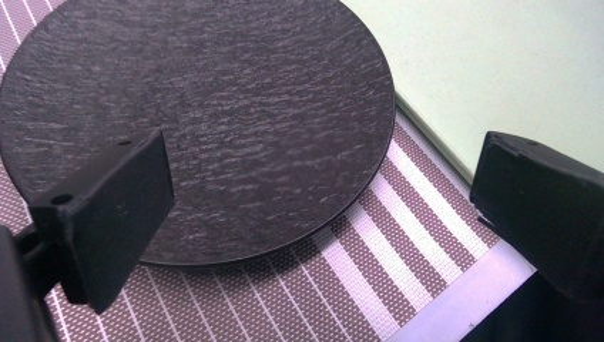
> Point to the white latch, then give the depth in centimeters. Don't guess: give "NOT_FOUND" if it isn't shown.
NOT_FOUND
> Say the depth of the round dark slate plate located at (207, 120). Don't guess: give "NOT_FOUND" if it isn't shown.
Close to 17.9cm.
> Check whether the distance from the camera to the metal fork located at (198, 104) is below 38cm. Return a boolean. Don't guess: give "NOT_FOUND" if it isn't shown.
NOT_FOUND
> Pixel (376, 195) or pixel (375, 26): which one is nearer the camera?
Pixel (376, 195) is nearer.
> Find a striped placemat. Give the pixel, then the depth in centimeters. Don't guess: give "NOT_FOUND" if it isn't shown.
(371, 278), 15.6cm
